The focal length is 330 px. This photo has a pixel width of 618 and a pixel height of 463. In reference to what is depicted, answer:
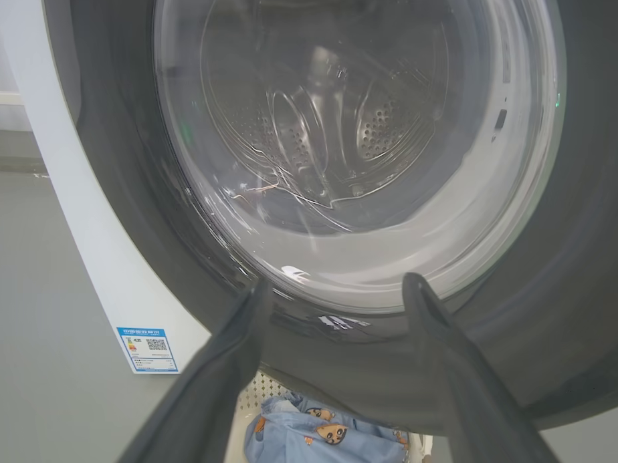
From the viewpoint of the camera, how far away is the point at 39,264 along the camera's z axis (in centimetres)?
79.5

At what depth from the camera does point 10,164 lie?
1081 mm

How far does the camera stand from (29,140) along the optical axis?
115.1cm

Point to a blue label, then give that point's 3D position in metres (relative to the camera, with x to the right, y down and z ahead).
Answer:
(148, 349), at (-0.234, 0.175, 0.516)

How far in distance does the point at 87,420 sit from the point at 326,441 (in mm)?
361

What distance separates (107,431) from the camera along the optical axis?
0.498 meters

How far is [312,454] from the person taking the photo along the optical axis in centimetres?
38.2

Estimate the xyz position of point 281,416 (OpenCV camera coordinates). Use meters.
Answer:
(-0.033, 0.232, 0.423)

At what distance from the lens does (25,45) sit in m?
0.298

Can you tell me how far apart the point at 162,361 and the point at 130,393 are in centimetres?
8.0

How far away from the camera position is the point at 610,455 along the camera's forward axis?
0.453 m

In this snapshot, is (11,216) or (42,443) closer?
(42,443)

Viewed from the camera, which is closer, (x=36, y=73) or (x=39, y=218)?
(x=36, y=73)

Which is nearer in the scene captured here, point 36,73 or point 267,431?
point 36,73

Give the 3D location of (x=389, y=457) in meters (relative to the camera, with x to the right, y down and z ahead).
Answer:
(0.089, 0.252, 0.363)

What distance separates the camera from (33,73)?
31.0 cm

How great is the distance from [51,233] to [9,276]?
0.163 m

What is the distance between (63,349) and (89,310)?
0.294 ft
